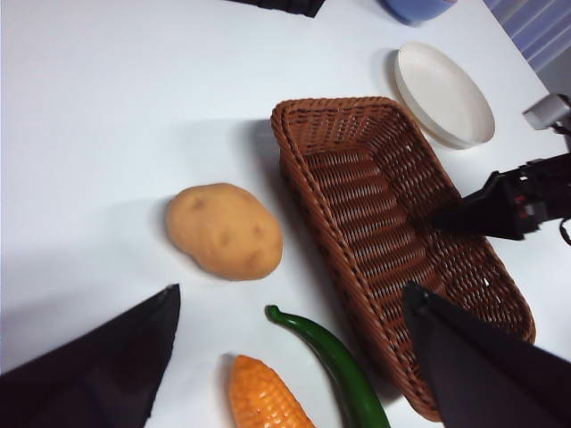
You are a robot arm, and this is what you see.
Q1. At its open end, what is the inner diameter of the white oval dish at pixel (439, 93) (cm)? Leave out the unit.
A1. 19.0

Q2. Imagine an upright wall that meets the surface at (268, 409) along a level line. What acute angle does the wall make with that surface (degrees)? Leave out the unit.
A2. 83

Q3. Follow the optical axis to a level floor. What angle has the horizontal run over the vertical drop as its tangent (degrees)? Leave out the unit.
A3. 40

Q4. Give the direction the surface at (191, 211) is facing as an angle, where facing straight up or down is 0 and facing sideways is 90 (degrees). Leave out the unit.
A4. 39

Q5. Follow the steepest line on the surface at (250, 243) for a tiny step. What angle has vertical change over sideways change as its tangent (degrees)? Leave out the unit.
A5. 15

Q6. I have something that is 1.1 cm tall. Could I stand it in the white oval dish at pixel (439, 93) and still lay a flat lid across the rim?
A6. yes

